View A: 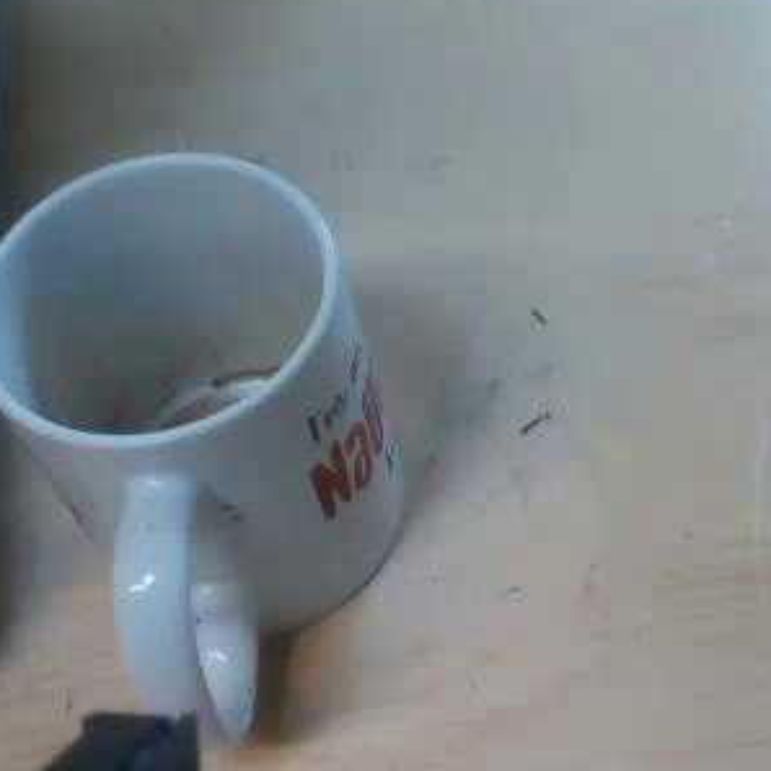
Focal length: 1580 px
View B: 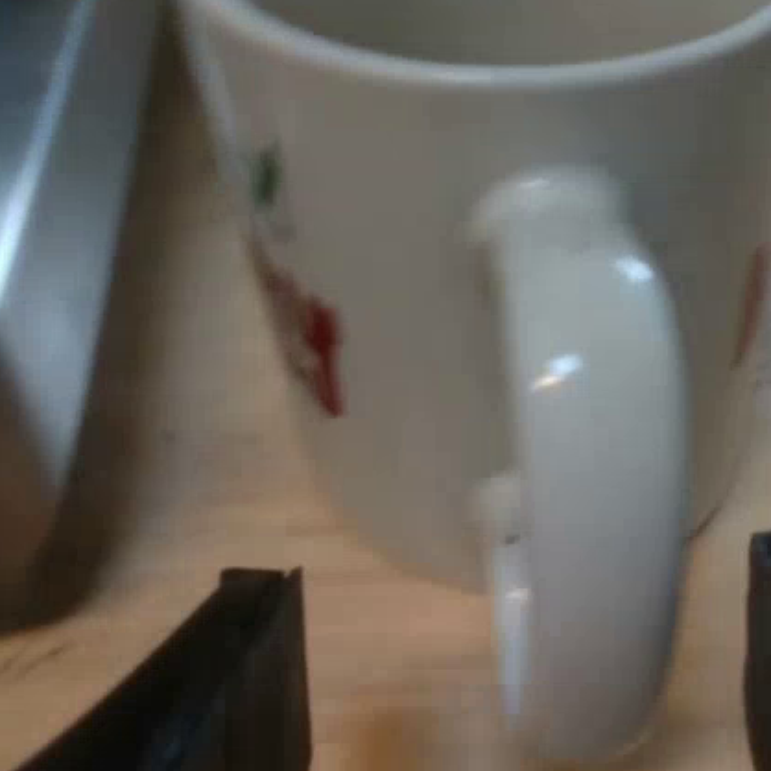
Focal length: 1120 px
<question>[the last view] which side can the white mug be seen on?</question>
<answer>right</answer>
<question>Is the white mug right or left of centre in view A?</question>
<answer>left</answer>
